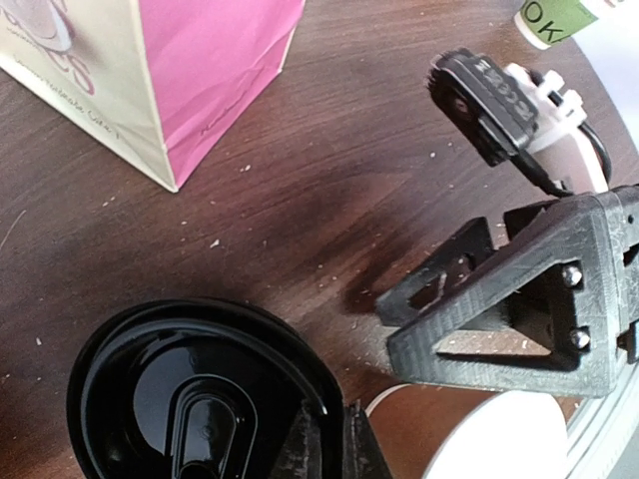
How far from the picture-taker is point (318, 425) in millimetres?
78

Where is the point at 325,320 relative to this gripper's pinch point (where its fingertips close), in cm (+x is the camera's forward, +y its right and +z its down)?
(9.2, -0.3, -1.2)

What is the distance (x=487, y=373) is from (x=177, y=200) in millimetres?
170

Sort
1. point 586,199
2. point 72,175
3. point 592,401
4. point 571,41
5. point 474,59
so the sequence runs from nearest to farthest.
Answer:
point 586,199, point 474,59, point 72,175, point 592,401, point 571,41

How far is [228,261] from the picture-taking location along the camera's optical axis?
176 millimetres

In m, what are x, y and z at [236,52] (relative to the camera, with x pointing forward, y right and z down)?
(0.115, -0.037, -0.079)

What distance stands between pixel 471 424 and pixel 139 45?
156 mm

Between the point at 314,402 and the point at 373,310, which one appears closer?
the point at 314,402

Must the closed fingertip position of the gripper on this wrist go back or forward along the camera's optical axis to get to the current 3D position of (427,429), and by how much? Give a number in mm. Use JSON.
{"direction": "forward", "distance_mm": 22}

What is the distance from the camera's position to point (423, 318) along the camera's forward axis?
9.9 cm

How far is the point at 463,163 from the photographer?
9.28 inches

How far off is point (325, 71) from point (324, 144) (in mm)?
61

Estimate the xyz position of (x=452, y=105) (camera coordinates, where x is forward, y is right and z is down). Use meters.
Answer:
(0.138, 0.057, -0.066)

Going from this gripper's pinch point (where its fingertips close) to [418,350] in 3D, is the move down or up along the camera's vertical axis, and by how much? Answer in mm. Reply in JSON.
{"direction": "up", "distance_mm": 21}

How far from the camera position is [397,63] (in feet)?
0.78

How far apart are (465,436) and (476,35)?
0.36 metres

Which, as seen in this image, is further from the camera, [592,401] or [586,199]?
[592,401]

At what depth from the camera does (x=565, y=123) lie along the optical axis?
0.357ft

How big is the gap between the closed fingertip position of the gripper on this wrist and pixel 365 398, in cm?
9.9

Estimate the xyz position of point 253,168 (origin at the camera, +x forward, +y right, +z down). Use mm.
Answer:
(188, -44, -47)

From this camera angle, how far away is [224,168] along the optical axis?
183mm

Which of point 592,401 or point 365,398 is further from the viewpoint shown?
point 592,401

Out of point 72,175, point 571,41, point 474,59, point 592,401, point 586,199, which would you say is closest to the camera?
point 586,199

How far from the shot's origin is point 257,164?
189mm

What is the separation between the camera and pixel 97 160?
0.16 meters

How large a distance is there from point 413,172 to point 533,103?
11.2 centimetres

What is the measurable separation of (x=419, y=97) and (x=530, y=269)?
194 mm
